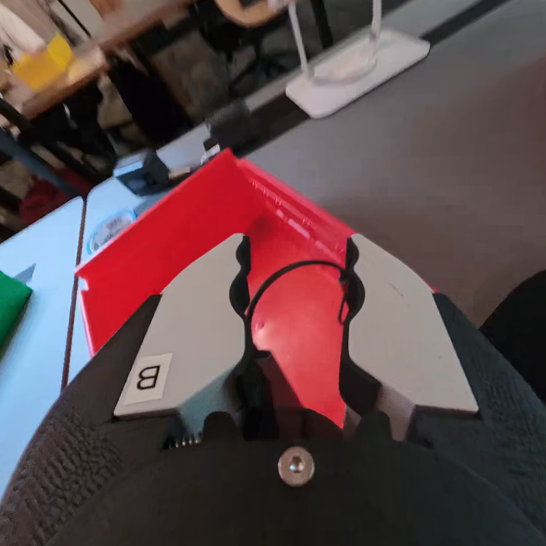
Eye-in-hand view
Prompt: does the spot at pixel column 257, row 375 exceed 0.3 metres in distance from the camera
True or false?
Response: False.

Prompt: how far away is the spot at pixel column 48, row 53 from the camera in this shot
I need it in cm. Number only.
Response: 144.6

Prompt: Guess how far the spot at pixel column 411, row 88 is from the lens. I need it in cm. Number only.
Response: 42.8

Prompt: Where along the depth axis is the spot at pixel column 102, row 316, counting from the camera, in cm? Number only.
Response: 30.8

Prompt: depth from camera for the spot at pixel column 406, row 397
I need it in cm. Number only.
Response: 6.5

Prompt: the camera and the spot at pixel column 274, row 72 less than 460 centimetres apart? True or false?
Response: True.

